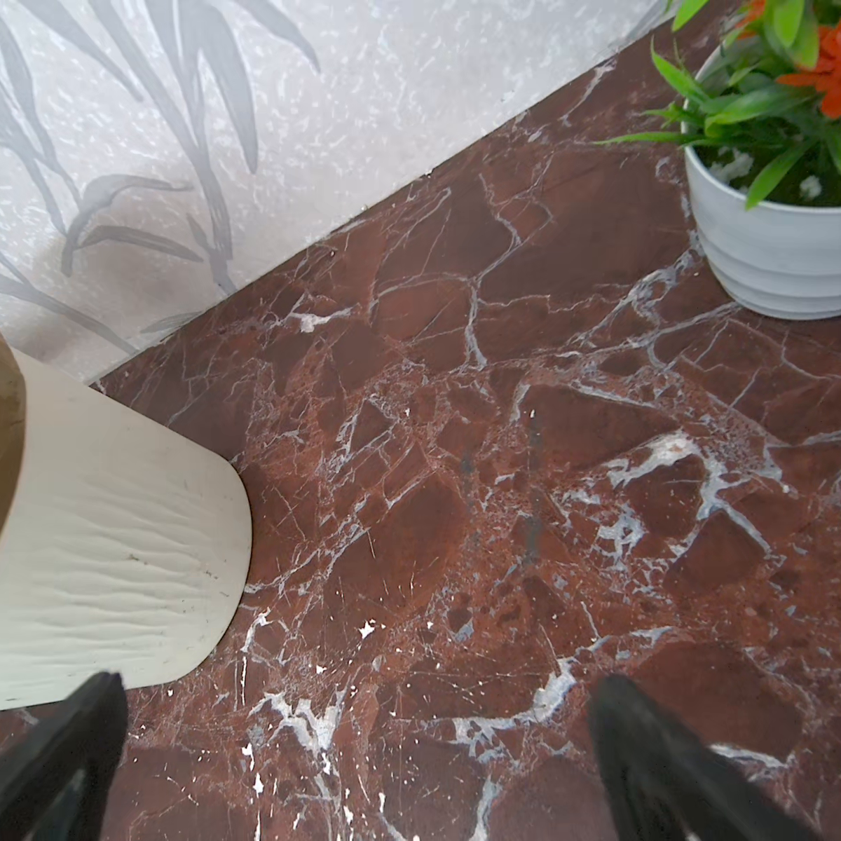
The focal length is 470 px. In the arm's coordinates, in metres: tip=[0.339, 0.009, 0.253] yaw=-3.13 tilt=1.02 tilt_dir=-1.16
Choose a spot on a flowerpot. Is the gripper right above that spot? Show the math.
Flowerpot: pixel (804, 264)
Going straight down, the gripper lands at: (571, 677)
Gap right in the image: about 0.145 m
Gap up in the image: about 0.165 m
Image right, in the arm's axes = (cos(yaw), sin(yaw)) = (cos(-3.13), sin(-3.13)) = (-1.000, -0.012)
Image up, in the arm's axes = (-sin(yaw), cos(yaw)) = (0.012, -1.000)
Move = gap right * image right + gap up * image up = 0.145 * (-1.000, -0.012) + 0.165 * (0.012, -1.000) = (-0.143, -0.167) m
Target = tip + move = (0.339, 0.009) + (-0.143, -0.167) = (0.196, -0.158) m
Length of the move = sqrt((-0.143)^2 + (-0.167)^2) = 0.220 m
Lined up (within 0.02 m)? 0.220 >= 0.02, so no
